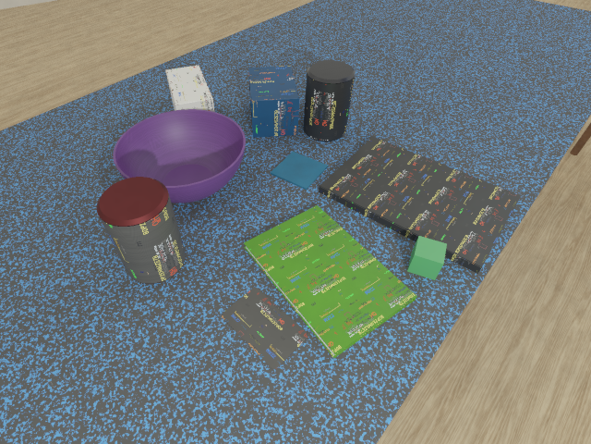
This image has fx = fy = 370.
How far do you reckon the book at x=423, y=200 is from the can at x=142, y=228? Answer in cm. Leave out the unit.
37.2
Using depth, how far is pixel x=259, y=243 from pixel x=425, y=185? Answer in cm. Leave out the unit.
25.9
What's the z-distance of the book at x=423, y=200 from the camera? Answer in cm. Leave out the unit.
53.3
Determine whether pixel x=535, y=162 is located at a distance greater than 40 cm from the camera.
yes
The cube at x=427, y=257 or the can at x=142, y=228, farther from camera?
cube
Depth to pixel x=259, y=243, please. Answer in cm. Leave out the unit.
47.1
